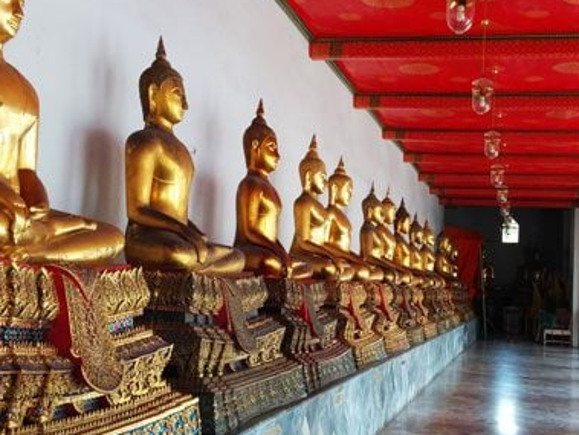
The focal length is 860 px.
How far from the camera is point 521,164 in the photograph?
14.6 meters

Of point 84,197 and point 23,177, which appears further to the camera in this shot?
point 84,197

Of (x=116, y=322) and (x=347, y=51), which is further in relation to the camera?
(x=347, y=51)

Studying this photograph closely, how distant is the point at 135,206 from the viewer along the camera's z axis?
3.71m

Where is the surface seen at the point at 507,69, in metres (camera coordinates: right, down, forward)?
(2.32, -1.57, 8.98)

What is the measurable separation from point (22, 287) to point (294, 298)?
102 inches

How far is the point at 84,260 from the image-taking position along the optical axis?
2711mm

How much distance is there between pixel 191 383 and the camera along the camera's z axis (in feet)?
10.3

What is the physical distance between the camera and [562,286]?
22868 millimetres

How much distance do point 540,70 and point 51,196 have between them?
6.52 metres

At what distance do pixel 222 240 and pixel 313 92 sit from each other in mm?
2824

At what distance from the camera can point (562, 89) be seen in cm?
977

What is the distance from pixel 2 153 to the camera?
261 cm

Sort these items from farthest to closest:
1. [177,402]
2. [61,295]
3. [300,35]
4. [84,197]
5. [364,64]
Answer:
[364,64] → [300,35] → [84,197] → [177,402] → [61,295]

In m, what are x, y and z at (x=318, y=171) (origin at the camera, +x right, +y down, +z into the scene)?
(0.22, -0.34, 6.33)

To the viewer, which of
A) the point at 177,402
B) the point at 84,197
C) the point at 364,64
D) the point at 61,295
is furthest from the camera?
the point at 364,64

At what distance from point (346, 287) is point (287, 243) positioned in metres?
1.62

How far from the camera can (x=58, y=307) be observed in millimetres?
2354

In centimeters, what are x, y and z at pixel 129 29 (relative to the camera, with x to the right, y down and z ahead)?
(-81, -96, 441)

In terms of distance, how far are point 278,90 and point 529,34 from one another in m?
2.41

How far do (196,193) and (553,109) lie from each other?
20.2 feet

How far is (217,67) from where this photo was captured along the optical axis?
5.61 meters
